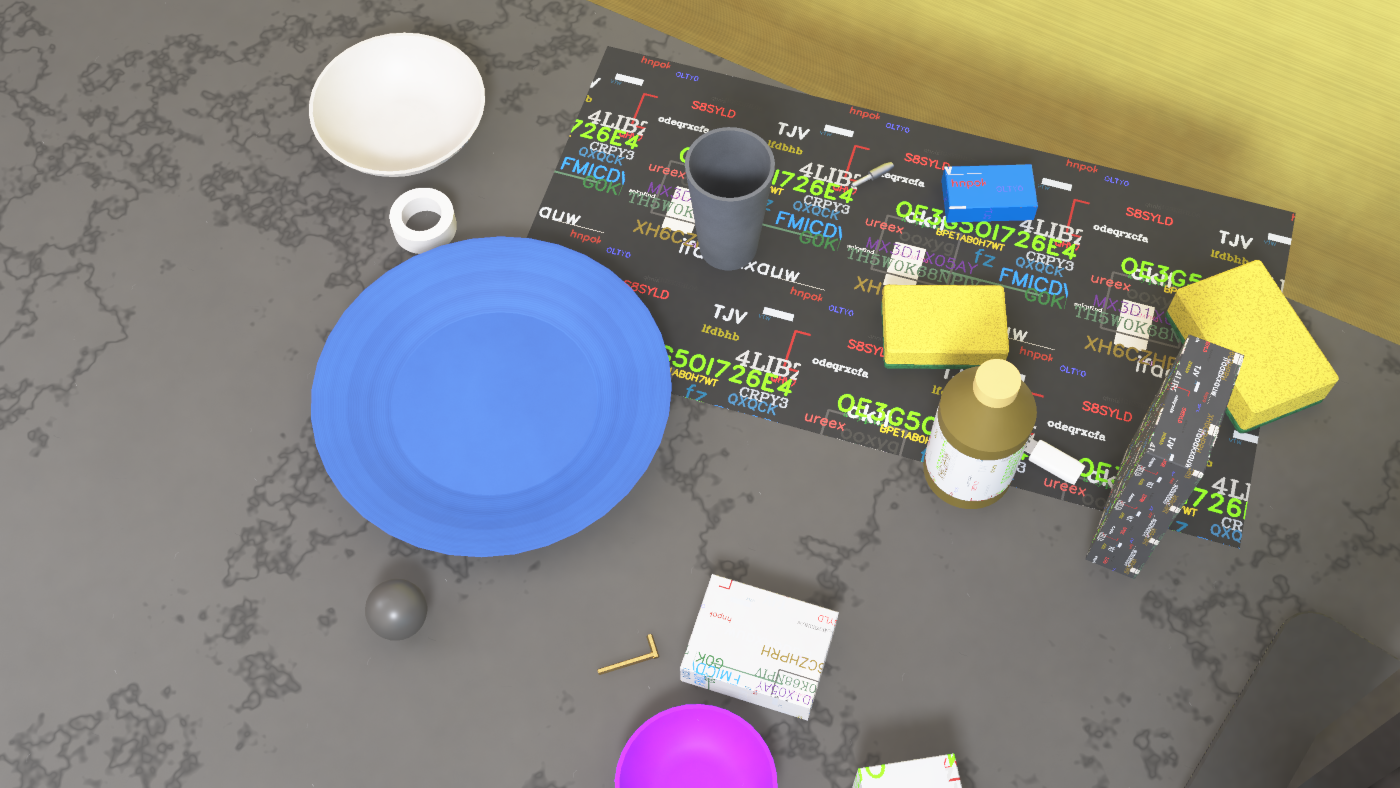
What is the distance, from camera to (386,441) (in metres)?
1.20

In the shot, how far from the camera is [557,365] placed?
1229 millimetres

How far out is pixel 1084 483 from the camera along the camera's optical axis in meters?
1.19

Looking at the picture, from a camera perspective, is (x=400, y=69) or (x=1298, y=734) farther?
(x=400, y=69)

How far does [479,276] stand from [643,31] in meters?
0.28

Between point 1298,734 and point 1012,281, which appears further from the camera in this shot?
point 1012,281

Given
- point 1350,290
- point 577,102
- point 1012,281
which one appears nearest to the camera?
point 1012,281

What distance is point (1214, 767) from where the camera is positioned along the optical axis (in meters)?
1.08

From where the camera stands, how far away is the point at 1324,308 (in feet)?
5.95

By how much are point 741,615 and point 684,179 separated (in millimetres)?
387

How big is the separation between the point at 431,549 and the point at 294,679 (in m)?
0.13

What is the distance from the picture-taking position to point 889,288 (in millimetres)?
1231

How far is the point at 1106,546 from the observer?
1.13 meters

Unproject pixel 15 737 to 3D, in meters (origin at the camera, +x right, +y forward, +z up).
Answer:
(-0.469, 1.105, -0.235)

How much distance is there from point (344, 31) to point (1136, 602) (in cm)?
80.4

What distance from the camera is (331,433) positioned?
1186mm

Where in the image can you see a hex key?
(634, 660)

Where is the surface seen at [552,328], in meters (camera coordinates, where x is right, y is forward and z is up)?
(-0.114, 1.244, 0.051)

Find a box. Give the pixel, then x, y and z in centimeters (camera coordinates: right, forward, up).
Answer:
(1165, 456), at (28.8, 99.6, -3.9)
